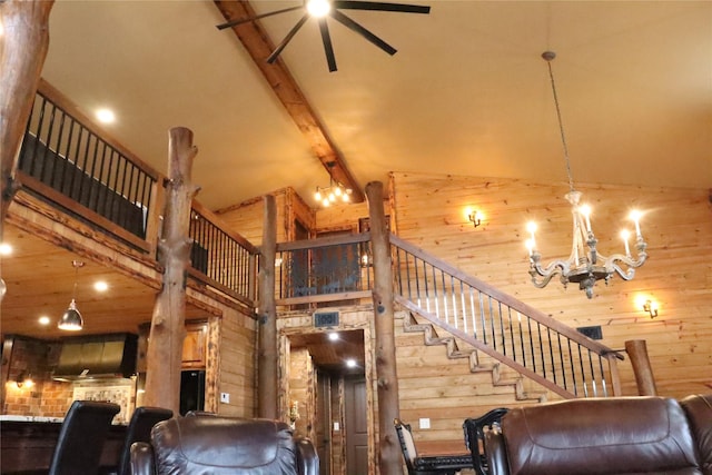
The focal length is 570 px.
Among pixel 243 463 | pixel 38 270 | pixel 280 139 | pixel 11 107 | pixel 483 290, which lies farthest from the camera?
pixel 280 139

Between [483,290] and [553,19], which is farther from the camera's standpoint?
[483,290]

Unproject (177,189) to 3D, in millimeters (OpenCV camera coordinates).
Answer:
(-1751, -469, 5559)

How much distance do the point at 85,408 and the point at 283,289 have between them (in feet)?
21.4

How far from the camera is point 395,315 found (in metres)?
7.16

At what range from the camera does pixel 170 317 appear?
5281mm

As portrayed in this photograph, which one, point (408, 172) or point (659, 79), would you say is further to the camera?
point (408, 172)

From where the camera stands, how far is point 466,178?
9336 mm

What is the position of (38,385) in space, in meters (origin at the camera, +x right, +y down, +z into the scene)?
(-4.43, 2.06, 7.91)

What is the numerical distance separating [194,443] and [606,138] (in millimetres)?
6376

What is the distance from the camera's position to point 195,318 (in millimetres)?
6816

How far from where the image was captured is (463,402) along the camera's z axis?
653 centimetres

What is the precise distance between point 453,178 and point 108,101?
5.32 meters

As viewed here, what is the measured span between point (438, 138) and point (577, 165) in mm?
1959

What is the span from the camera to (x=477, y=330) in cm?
845

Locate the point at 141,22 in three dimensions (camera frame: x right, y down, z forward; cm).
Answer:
(-217, -218, 575)

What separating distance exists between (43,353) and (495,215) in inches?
274

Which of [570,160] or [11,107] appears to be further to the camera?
[570,160]

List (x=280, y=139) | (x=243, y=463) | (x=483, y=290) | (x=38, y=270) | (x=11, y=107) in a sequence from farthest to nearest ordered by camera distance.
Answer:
1. (x=280, y=139)
2. (x=483, y=290)
3. (x=38, y=270)
4. (x=11, y=107)
5. (x=243, y=463)

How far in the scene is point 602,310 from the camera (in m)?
8.01

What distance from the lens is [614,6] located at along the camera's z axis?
4852 mm

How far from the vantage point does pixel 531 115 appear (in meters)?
6.83

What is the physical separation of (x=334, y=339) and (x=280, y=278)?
1.20 meters
